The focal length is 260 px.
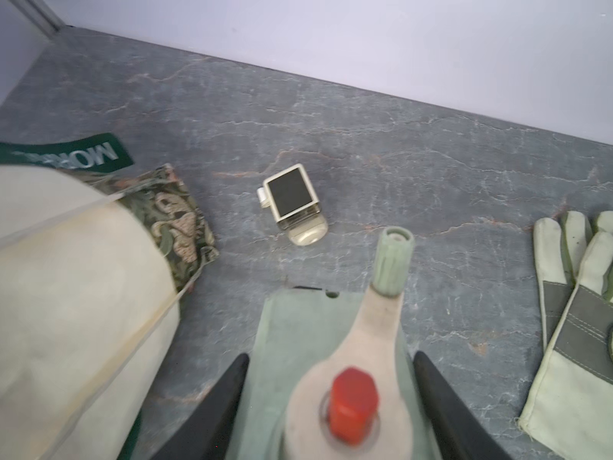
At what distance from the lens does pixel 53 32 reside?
1.667 ft

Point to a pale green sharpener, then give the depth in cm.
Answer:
(291, 326), 8.8 cm

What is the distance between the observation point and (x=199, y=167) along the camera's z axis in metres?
0.391

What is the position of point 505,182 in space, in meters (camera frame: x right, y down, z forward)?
(0.275, -0.061, 0.333)

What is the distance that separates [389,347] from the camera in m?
0.071

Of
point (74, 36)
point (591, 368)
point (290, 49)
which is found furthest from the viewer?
point (74, 36)

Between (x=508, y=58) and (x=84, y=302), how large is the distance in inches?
18.42

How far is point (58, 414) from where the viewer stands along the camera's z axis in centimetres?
18.1

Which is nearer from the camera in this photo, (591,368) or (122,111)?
(591,368)

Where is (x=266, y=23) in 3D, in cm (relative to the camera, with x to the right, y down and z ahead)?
(-5.6, -27.8, 37.2)

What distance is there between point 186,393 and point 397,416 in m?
0.319

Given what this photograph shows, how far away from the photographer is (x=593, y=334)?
0.865 feet

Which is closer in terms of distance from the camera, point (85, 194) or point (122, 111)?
point (85, 194)

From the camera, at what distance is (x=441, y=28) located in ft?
0.924

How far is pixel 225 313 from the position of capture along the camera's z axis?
0.327m

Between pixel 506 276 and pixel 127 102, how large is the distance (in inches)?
24.07

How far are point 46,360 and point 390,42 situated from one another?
1.423ft

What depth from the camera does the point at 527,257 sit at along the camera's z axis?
1.000 feet
